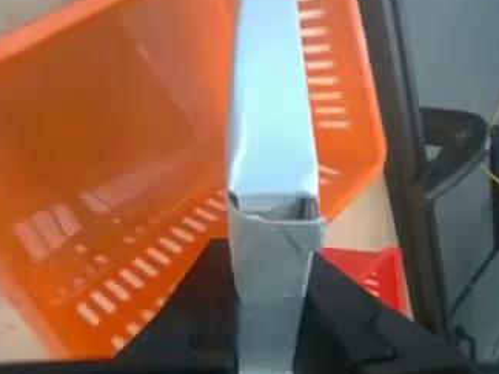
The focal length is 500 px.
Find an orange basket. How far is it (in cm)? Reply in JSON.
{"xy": [120, 177], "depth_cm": 19.8}
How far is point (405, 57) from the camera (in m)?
0.278
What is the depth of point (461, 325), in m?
2.579
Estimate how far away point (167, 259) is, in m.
0.201
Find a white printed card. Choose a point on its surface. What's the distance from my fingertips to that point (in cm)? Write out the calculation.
Where the fingertips would meet: pixel (258, 273), depth ≈ 10.9 cm
White printed card: pixel (270, 100), depth ≈ 7.9 cm
Forward = object depth - fingertip depth = 7.9 - 10.9 = -3.0 cm
Right of the fingertips ≈ -0.1 cm
Down from the fingertips ≈ -3.2 cm
Straight-line distance = sqrt(forward^2 + right^2 + down^2) = sqrt((-3.0)^2 + (-0.1)^2 + (-3.2)^2) = 4.4 cm
